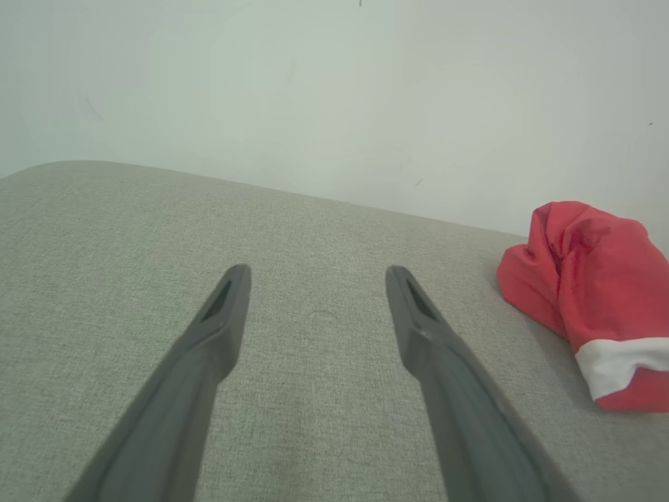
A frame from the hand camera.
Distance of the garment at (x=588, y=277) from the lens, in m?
0.249
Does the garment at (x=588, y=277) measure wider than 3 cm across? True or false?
True
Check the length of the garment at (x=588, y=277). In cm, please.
15.6
